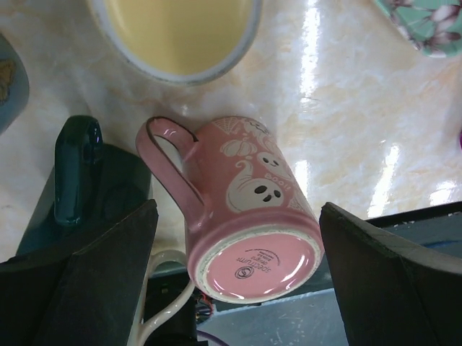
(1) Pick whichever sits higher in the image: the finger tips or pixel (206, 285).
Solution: the finger tips
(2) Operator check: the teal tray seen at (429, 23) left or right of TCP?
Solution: right
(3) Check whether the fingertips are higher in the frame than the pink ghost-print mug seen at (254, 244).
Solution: yes
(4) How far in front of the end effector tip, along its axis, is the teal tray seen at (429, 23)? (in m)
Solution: 0.142
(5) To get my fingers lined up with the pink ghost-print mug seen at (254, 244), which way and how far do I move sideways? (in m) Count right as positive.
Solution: 0.010
